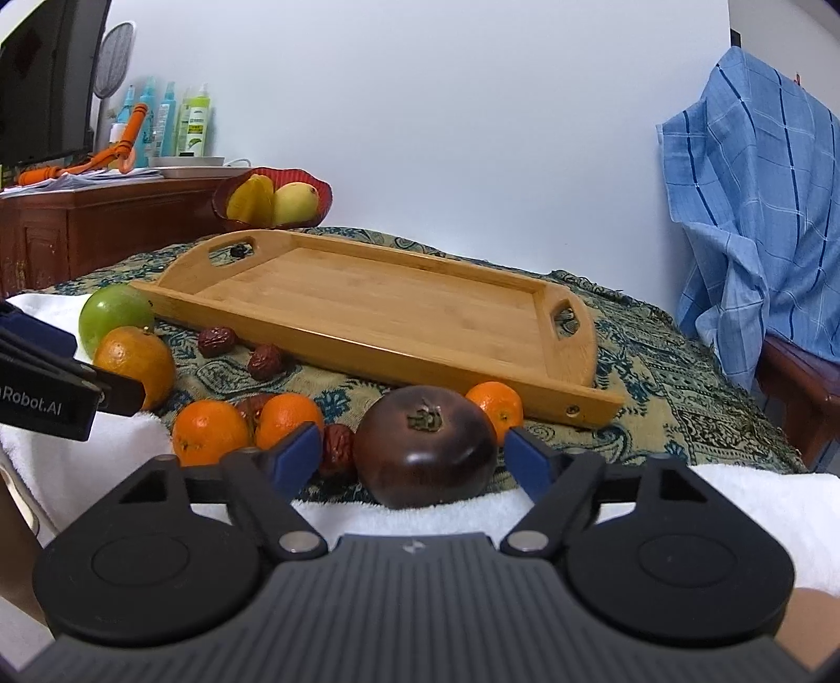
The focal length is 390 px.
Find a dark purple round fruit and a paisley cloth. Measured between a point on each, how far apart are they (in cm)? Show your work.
Dark purple round fruit: pixel (424, 446), depth ≈ 15.5 cm
Paisley cloth: pixel (683, 411), depth ≈ 26.6 cm
Offset across the image ≈ 22.0 cm
Depth offset = 26.6 − 15.5 = 11.1 cm
Total distance = √(offset across the image² + depth offset²) = √(22.0² + 11.1²) = 24.6 cm
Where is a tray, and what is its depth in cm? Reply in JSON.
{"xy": [383, 314], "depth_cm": 32.4}
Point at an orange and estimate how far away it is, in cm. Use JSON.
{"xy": [132, 352], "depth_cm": 17.0}
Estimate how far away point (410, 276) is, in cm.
43.5
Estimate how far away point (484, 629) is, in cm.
3.9
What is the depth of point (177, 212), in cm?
58.1
